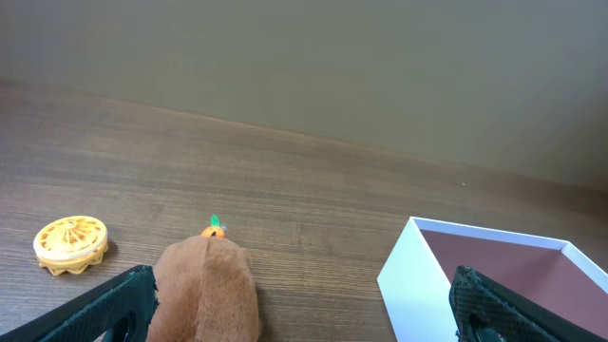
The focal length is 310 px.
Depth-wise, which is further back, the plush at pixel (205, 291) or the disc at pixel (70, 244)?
the disc
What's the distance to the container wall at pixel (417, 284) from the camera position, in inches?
10.1 inches
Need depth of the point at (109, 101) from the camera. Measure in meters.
0.537 meters
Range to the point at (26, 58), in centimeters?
51.1 centimeters
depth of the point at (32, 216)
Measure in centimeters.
29.6 centimeters
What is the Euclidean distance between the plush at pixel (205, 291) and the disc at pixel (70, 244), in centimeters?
14.9 centimeters
